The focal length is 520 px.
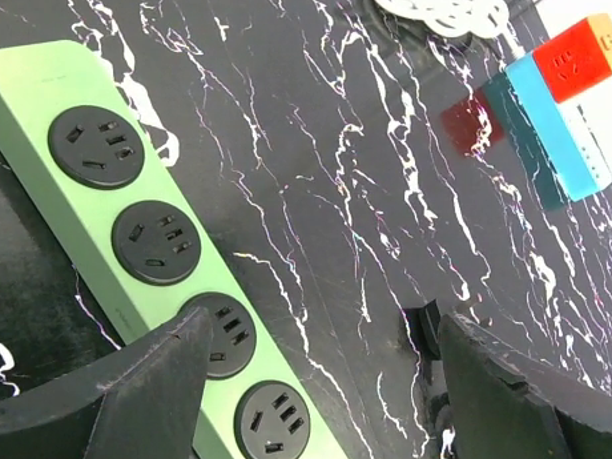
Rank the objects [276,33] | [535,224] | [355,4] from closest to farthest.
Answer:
[276,33]
[355,4]
[535,224]

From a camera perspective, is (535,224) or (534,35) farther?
(534,35)

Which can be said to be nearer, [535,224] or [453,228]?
[453,228]

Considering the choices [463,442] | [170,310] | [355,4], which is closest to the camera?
[463,442]

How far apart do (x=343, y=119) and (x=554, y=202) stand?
0.882 feet

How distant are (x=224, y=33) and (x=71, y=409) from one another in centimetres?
28.4

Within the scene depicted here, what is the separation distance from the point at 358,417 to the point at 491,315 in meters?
0.15

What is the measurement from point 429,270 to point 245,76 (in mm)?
174

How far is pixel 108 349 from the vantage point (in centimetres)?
21.7

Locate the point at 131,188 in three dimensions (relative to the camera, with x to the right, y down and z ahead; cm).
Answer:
(-7.2, -1.7, 21.8)

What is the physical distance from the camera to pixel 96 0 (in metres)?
0.28

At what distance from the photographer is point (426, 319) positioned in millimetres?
322

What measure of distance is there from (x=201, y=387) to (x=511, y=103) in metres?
0.48

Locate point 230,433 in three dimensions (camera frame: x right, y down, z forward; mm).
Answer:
(-30, 81, 203)

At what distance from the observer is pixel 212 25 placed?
1.048 feet

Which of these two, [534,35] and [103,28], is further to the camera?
[534,35]

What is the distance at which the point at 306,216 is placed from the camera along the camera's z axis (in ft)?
1.01

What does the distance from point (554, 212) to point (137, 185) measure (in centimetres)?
41.9

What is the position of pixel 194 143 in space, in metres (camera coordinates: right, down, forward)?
(-0.058, -0.045, 0.281)

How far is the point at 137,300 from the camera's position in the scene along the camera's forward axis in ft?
0.66

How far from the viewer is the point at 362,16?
418mm

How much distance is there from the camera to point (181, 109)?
0.930 ft

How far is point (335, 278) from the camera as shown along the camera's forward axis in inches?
11.94
